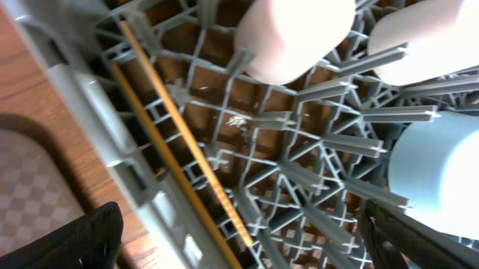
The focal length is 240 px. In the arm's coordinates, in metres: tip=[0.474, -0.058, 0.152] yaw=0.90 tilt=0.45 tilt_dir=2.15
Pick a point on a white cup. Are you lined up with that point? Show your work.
White cup: pixel (435, 155)
Where the gripper would land: (215, 169)
Error right in the image: about 0.179 m
Error up in the image: about 0.017 m
Image right, in the arm's axes = (cos(yaw), sin(yaw)) = (cos(0.90), sin(0.90)) = (0.622, 0.783)
Image up, in the arm's axes = (-sin(yaw), cos(yaw)) = (-0.783, 0.622)
Move = error right * image right + error up * image up = 0.179 * (0.622, 0.783) + 0.017 * (-0.783, 0.622) = (0.098, 0.151) m
Target = tip + move = (0.474, -0.058) + (0.098, 0.151) = (0.572, 0.093) m
Length of the move = sqrt(0.098^2 + 0.151^2) = 0.180 m
Lined up (within 0.02 m)? 0.180 >= 0.02, so no
